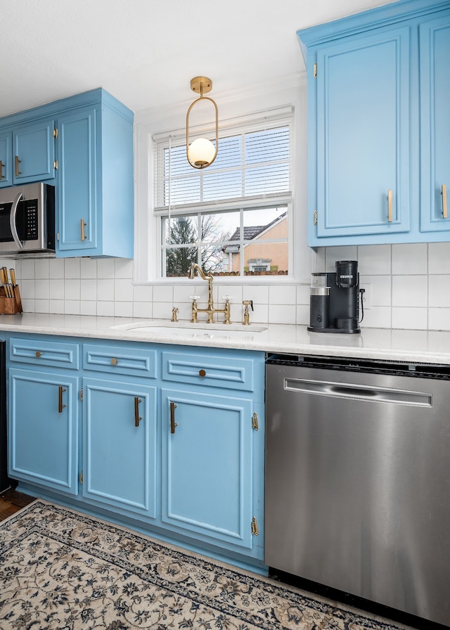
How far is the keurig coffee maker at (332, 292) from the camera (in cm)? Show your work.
Edge pixels: (337, 261), (337, 333)
Real size ≈ 36.0 cm
Size in the image = 333 - 261 = 72 px
Focal length ≈ 360 px
Distance = focal length · real size / size in the image = 360 · 36.0 / 72 = 180.0 cm
